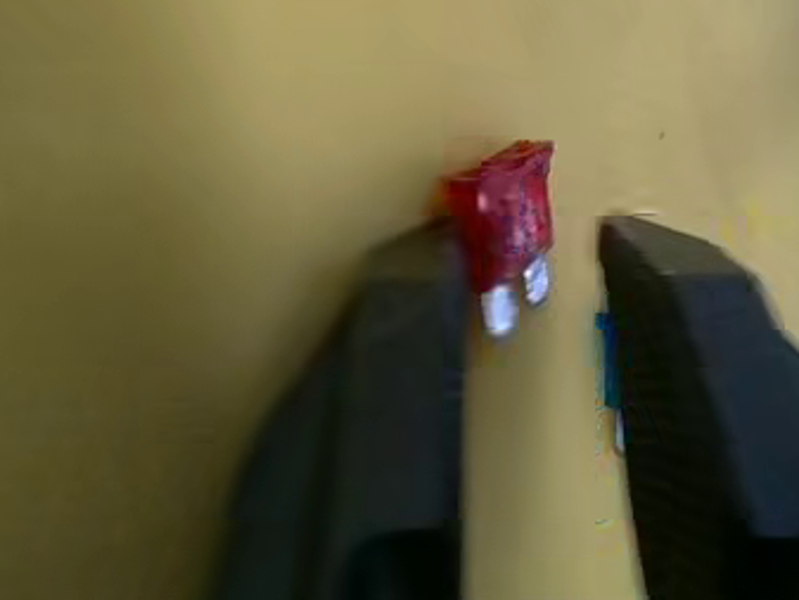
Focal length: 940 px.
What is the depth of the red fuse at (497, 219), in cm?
10.3
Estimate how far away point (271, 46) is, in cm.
8.4
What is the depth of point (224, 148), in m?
0.078
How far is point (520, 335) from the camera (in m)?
0.106
